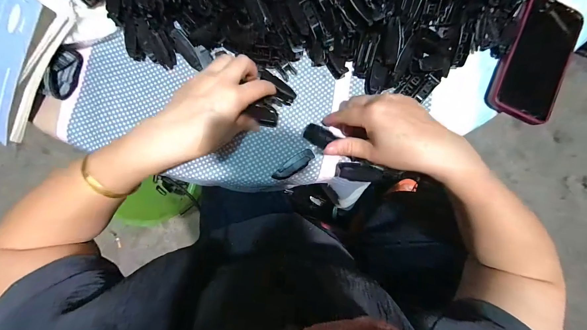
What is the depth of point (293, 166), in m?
0.294
